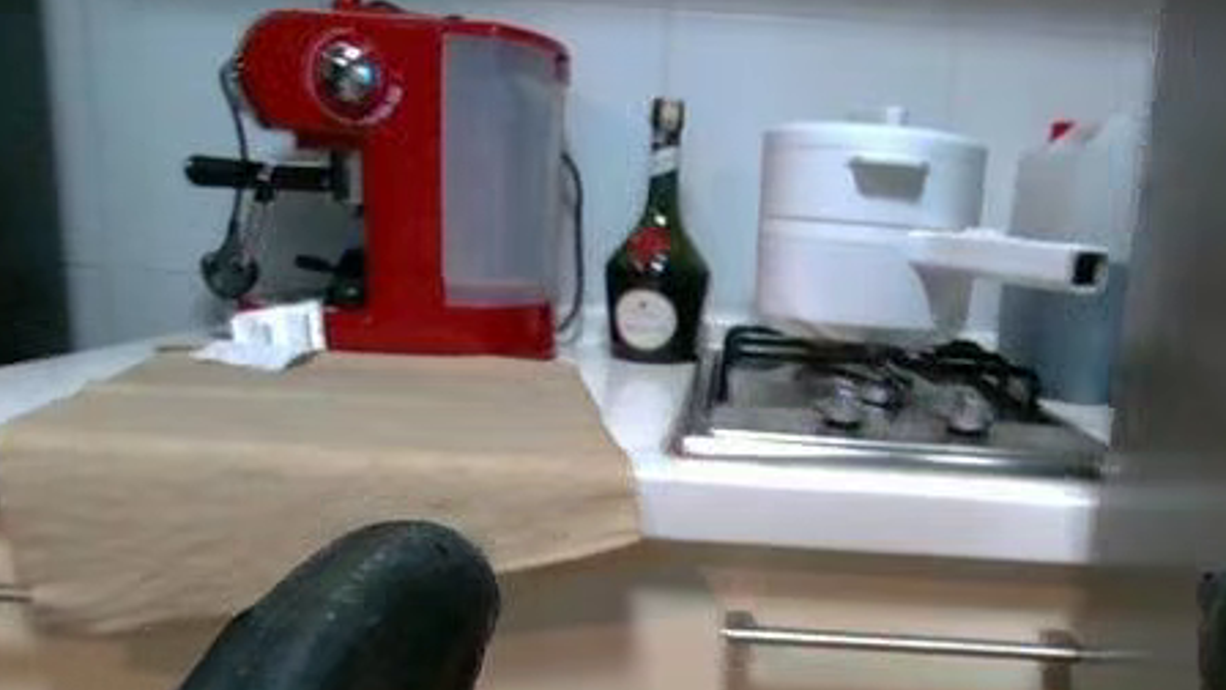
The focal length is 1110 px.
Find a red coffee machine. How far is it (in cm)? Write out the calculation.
Location: (433, 113)
Endpoints: (190, 160), (562, 180)
Size in pixels = √((562 − 190)² + (180 − 160)²) = 373 px
Real size ≈ 30.8 cm
Depth = focal length × real size / size in pixels = 1110 × 30.8 / 373 = 91.7 cm
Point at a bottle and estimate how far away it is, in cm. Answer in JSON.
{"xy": [658, 275], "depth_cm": 99.1}
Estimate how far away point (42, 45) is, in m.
1.030
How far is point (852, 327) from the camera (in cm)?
88.1
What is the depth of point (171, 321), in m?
1.107
